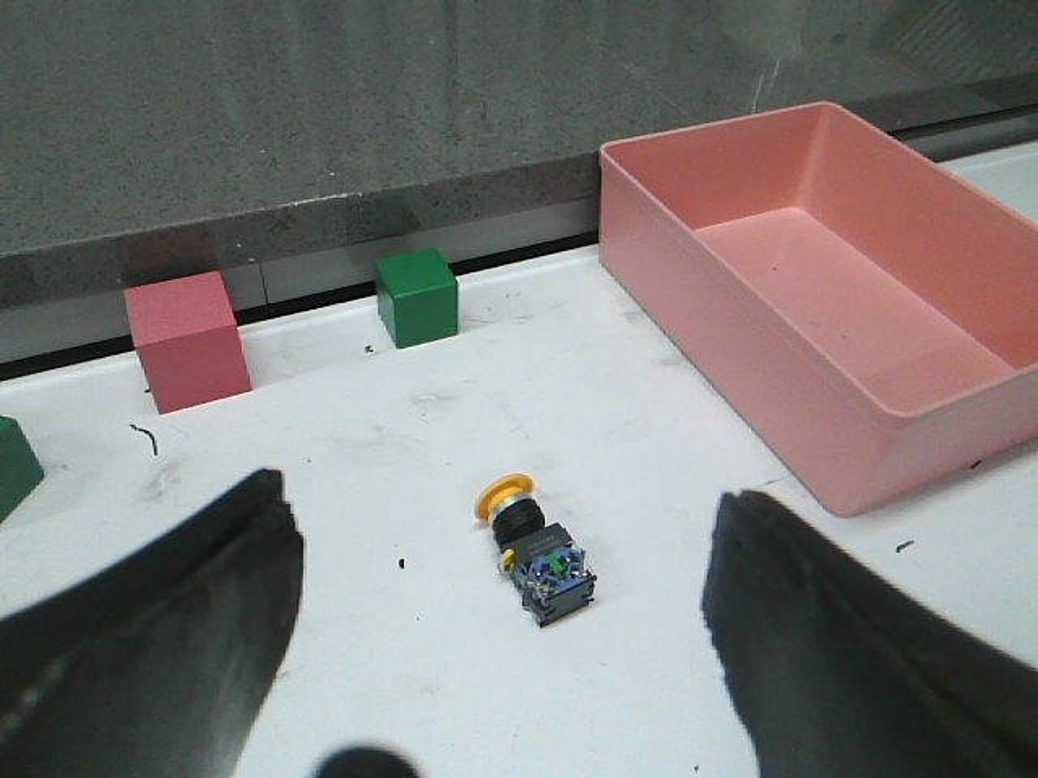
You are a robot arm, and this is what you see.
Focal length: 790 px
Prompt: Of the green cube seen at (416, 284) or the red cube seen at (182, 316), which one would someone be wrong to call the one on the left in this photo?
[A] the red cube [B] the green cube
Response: B

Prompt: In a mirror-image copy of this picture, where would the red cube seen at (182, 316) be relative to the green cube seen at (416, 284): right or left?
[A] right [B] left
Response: A

